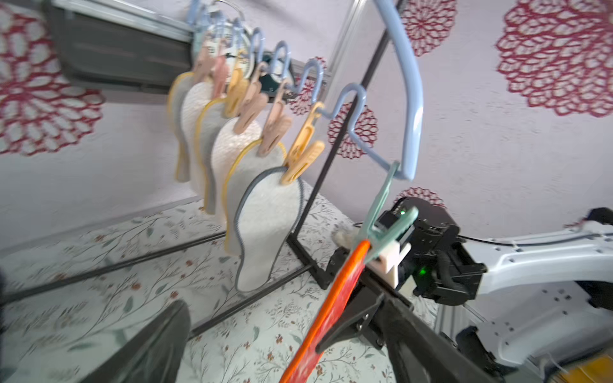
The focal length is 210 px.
<question>What's the distance from my viewpoint to the point at (538, 82)? Roughly is fine. Reply in plain English.</question>
<answer>I'd say 55 centimeters.</answer>
<question>Okay, the point at (158, 230) versus the point at (453, 360): which one's closer to the camera? Reply in plain English.</question>
<answer>The point at (453, 360).</answer>
<question>Would you say the point at (60, 101) is behind the point at (57, 29), depth-wise, from the camera's view?</question>
<answer>Yes</answer>
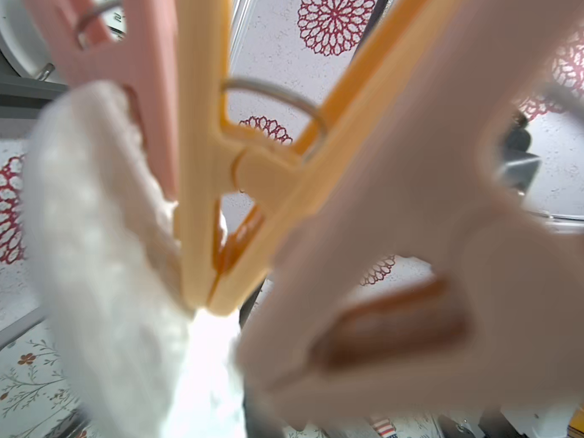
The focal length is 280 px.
<question>What's the distance from my viewpoint to the point at (17, 252)? Roughly is fine. Reply in plain English.</question>
<answer>I'd say 32 centimeters.</answer>
<question>Okay, the point at (304, 436) versus the point at (561, 153): which one's closer to the camera? Reply in plain English.</question>
<answer>The point at (304, 436).</answer>
<question>Would you say the point at (340, 57) is behind the point at (51, 413), depth-wise, from the camera's view?</question>
<answer>Yes</answer>
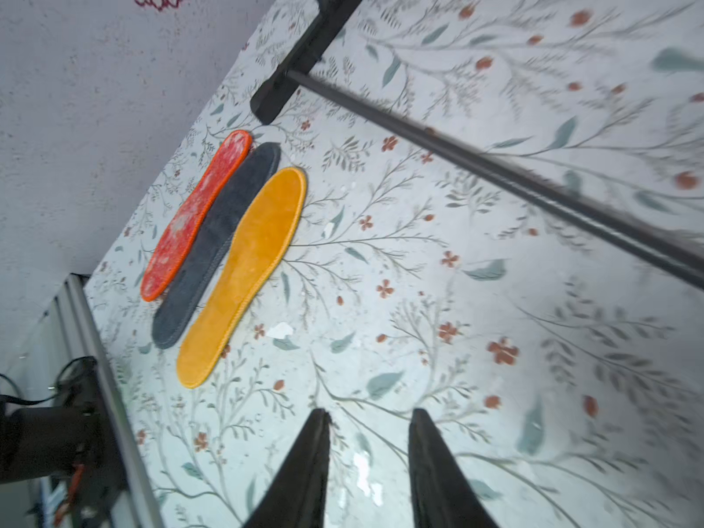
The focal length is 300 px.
<question>What's the distance from my viewpoint to the point at (604, 452)? Roughly is fine. Reply in plain English.</question>
<answer>I'd say 15 centimeters.</answer>
<question>Okay, the point at (252, 85) versus the point at (668, 103): which one's closer to the camera? Reply in plain English.</question>
<answer>The point at (668, 103).</answer>
<question>Would you say the point at (325, 168) is behind the point at (506, 126), depth-wise, from the camera's view?</question>
<answer>Yes</answer>
